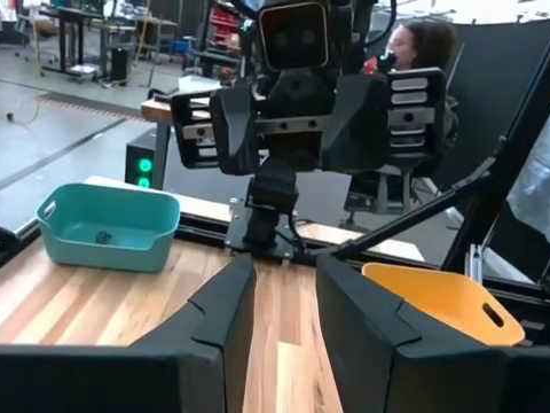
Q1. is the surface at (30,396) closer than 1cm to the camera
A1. Nope

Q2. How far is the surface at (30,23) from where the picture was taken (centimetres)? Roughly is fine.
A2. Approximately 501cm

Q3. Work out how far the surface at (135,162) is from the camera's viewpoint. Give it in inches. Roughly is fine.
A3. Approximately 84in

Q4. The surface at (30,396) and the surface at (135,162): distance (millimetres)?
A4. Approximately 2276mm

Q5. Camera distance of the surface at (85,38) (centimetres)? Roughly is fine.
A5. Approximately 523cm

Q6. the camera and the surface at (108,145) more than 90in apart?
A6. Yep

